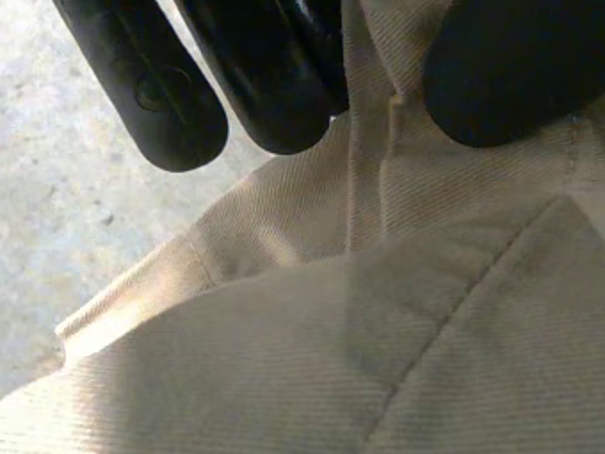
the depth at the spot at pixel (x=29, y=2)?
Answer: 70.7 centimeters
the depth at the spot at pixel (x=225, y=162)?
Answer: 71.1 centimeters
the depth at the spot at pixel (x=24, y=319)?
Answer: 66.4 centimeters
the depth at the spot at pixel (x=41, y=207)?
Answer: 68.0 centimeters
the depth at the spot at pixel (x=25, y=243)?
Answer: 67.3 centimeters
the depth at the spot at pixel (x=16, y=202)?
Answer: 67.8 centimeters
